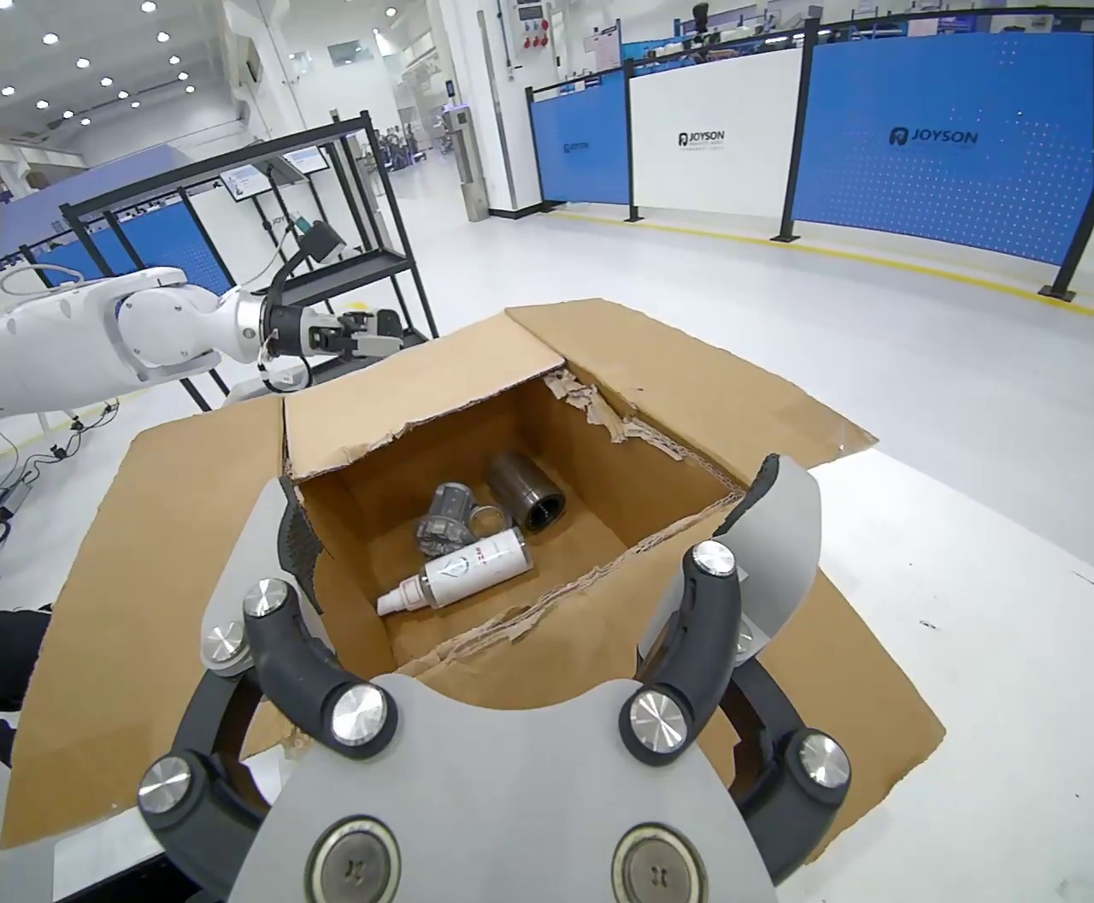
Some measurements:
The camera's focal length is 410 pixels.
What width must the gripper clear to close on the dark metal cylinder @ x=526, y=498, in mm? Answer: 51 millimeters or so.
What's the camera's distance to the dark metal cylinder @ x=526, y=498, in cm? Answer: Maybe 37.4 centimeters.
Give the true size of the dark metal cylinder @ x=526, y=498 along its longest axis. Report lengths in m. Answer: around 0.087 meters
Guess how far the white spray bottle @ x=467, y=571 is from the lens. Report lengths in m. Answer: 0.339 meters or so.
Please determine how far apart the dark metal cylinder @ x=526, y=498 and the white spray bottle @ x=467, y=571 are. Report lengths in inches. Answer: Around 3.2 inches, point to point.
